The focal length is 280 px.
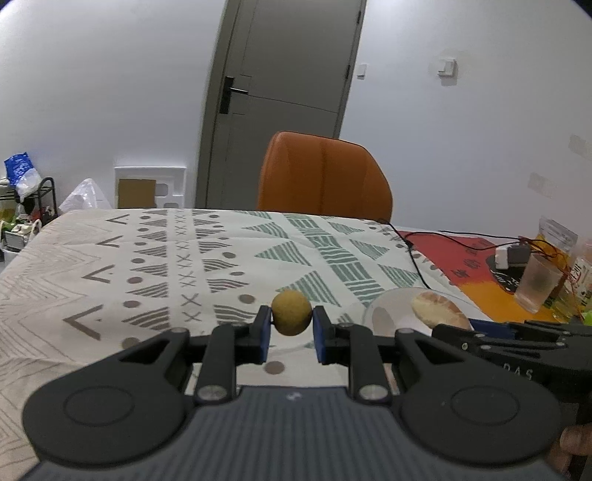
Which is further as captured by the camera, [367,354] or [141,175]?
[141,175]

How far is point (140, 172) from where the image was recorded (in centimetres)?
138.9

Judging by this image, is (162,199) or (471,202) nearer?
(471,202)

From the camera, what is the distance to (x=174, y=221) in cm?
42.3

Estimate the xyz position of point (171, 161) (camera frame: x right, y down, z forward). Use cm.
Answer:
(-72.6, -50.3, 146.1)

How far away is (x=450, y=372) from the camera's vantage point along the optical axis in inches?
2.40

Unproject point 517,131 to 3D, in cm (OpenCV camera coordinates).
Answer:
(74.1, -38.4, 62.3)

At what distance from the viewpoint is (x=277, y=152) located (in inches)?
28.08

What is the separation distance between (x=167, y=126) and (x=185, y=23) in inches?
25.53

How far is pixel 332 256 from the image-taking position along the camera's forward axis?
0.417 metres

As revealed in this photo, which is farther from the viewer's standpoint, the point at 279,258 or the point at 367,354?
the point at 279,258

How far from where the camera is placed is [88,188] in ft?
3.872

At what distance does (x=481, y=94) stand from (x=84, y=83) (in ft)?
6.460

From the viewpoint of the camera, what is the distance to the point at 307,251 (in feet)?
1.373

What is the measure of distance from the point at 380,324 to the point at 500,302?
1.099 feet

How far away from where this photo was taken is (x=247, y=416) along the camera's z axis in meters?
0.051

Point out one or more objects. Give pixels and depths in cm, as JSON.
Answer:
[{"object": "small round yellow-brown fruit", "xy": [291, 313], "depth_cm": 14.5}]

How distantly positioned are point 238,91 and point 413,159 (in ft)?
3.393
